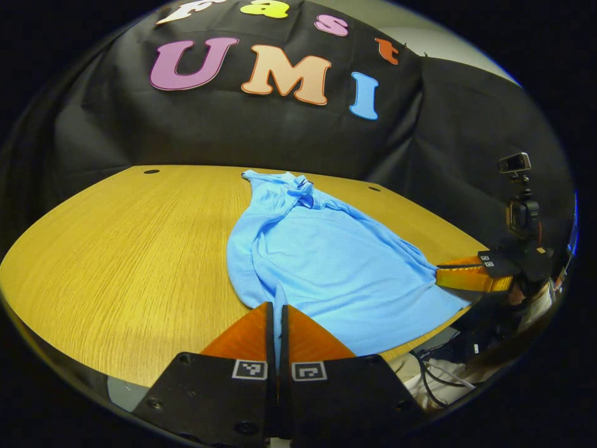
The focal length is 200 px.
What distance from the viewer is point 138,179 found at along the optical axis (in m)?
0.40

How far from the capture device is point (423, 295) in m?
0.19

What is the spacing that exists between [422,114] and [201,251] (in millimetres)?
1099

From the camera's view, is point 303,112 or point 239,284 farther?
point 303,112

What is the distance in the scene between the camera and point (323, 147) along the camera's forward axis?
2.351 feet

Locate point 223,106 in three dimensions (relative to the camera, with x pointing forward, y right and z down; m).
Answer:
(0.523, -0.238, -0.450)

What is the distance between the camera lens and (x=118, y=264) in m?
0.14

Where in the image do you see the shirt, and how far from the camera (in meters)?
(331,261), 0.235 meters

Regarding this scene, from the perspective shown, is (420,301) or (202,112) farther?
(202,112)

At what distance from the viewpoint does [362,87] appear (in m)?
0.61

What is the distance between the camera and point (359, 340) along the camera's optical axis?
0.438ft

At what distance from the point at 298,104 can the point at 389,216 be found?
1.749 feet

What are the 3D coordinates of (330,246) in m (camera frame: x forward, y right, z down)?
(0.267, 0.044, 0.035)

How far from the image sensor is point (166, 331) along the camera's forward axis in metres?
0.10

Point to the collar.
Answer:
[298, 187]

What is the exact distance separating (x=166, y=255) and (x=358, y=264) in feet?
0.75

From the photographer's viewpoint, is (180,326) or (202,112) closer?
(180,326)

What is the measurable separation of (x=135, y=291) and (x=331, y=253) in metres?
0.23

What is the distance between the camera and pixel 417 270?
237 millimetres
